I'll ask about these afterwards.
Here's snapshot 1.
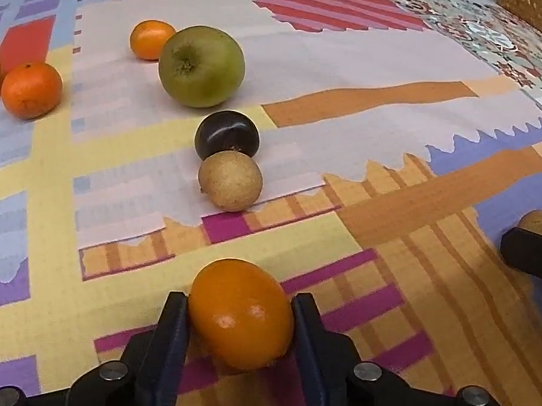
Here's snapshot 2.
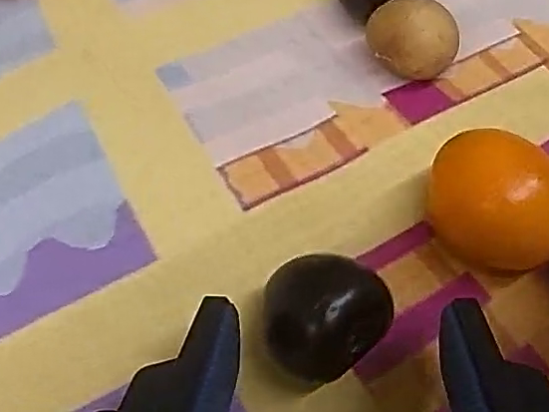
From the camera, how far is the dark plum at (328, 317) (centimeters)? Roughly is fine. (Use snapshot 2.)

I'd say 12 cm.

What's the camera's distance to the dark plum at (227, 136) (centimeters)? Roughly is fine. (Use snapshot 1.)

16 cm, roughly.

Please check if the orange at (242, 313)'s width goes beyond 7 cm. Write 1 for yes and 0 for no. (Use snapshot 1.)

0

